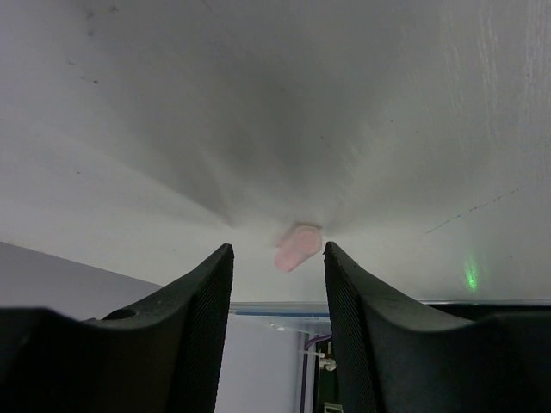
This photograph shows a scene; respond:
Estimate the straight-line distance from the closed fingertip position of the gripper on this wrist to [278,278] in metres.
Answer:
0.104

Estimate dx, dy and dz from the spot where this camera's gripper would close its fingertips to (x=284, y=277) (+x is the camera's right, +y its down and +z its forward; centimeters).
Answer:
(0.5, 3.2, 9.4)

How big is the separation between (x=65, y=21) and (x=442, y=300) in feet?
0.939

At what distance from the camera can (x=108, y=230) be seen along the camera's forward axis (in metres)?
0.185

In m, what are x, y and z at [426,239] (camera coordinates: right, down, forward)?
(0.065, 0.014, 0.149)

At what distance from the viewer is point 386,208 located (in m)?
0.125

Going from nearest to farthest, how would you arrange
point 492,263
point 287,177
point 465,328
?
point 465,328, point 287,177, point 492,263

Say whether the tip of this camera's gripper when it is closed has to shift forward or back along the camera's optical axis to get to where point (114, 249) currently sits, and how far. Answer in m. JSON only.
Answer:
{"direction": "forward", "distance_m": 0.070}

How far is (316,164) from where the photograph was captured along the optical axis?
0.336 feet

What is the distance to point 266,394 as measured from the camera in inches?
20.67

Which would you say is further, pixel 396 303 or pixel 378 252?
pixel 378 252

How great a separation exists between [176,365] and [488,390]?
0.188 ft

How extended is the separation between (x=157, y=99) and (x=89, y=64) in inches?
0.62

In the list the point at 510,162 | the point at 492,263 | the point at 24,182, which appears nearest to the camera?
the point at 510,162

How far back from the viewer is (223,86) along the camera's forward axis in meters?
0.076

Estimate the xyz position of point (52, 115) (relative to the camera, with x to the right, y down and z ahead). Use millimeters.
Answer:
(-64, -26, 93)

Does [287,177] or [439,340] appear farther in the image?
[287,177]

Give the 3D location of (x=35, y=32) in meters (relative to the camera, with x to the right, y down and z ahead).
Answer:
(-0.050, -0.036, 0.068)

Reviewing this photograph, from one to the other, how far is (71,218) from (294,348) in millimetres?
510

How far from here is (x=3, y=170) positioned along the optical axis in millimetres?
129

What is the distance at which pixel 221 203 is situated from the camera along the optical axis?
136mm

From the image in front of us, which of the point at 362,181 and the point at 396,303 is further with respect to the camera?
the point at 362,181

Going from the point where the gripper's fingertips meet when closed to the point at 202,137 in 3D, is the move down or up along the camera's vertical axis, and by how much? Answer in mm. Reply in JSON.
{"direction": "up", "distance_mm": 39}

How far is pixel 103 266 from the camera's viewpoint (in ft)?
0.905

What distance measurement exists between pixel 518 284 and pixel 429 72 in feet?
0.628

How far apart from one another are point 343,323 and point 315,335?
1.819 ft

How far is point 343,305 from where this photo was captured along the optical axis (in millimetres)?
103
